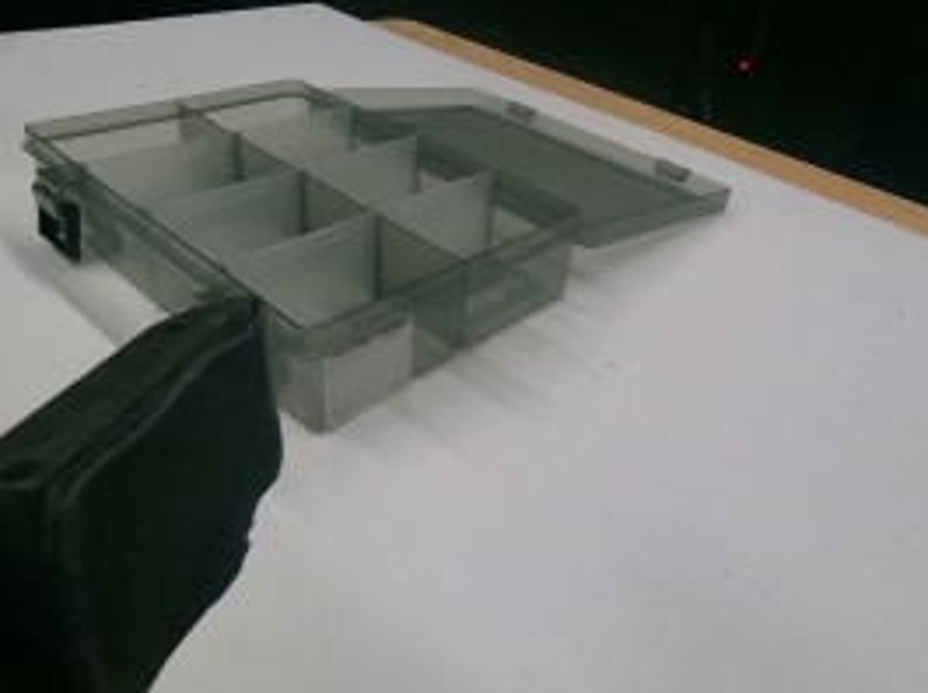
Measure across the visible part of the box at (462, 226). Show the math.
True span ≈ 28.8 cm
Endpoints: (134, 283), (714, 183)
Span in pixels = √((714 − 134)² + (283 − 183)²) = 589 px
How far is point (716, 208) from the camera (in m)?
0.412
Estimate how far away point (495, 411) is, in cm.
25.9
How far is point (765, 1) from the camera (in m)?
2.044
